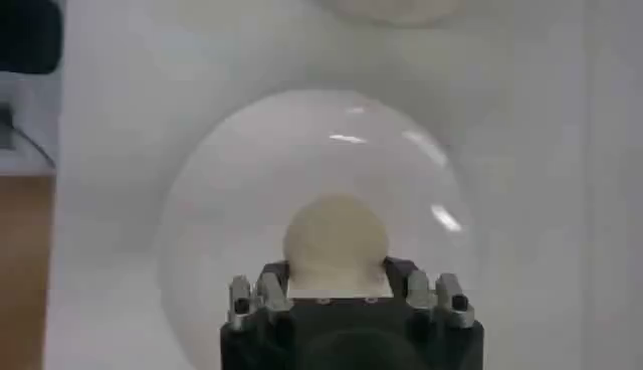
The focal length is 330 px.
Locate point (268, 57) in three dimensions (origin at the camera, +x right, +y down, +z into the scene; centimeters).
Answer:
(-5.5, -13.1, 32.6)

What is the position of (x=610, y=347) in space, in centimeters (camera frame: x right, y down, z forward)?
(36.0, 19.8, 40.8)

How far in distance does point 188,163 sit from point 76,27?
0.522 feet

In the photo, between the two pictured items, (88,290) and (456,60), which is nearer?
(88,290)

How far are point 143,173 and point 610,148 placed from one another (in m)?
0.55

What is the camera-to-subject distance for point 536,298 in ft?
1.26

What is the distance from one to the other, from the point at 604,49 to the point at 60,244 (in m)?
0.65

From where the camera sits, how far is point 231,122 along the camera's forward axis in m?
0.29

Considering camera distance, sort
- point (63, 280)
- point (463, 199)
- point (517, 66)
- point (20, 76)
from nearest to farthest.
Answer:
1. point (63, 280)
2. point (463, 199)
3. point (517, 66)
4. point (20, 76)

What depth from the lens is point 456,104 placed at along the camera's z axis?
14.63 inches

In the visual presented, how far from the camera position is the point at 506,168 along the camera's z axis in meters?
0.38

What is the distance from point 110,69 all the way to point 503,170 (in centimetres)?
42.3

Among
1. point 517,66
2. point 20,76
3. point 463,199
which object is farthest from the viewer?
point 20,76

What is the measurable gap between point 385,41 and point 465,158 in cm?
15.7

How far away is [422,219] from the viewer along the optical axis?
0.34m

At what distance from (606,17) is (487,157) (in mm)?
260

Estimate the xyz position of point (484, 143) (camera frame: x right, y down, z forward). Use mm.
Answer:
(186, -54, 377)

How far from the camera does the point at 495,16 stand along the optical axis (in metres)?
0.39

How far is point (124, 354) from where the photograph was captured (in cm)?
28.6

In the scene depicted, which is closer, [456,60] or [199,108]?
[199,108]

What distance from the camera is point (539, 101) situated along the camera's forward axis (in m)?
0.40

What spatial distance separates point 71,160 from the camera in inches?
11.20

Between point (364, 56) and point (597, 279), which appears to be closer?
point (364, 56)
